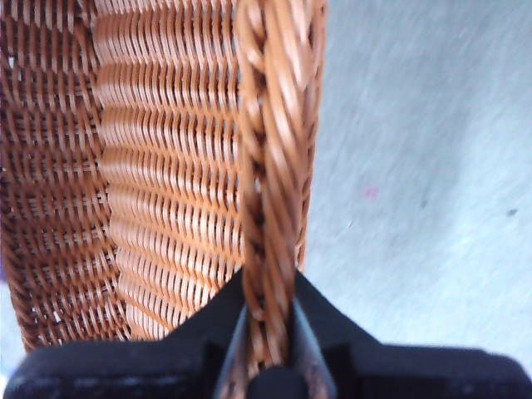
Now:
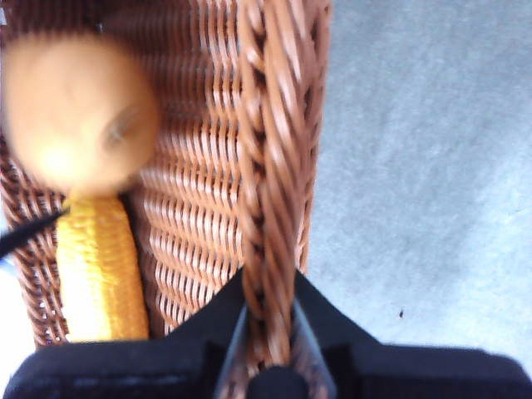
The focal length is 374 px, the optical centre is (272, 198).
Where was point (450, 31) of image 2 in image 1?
hidden
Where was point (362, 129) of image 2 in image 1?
hidden
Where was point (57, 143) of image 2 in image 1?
out of view
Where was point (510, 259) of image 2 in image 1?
[345, 271]
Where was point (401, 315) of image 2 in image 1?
hidden
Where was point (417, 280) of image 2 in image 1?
hidden
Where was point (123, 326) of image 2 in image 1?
hidden
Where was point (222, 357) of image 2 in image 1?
on the gripper
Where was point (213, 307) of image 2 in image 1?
on the gripper
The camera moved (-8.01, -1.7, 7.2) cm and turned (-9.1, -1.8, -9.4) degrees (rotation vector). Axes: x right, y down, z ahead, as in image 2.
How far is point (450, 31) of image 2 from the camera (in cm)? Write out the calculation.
Match in image 1: hidden, so can't triangulate
Estimated depth ~ 20.1 cm
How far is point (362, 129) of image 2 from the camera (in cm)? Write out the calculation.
Match in image 1: hidden, so can't triangulate
Estimated depth ~ 23.1 cm
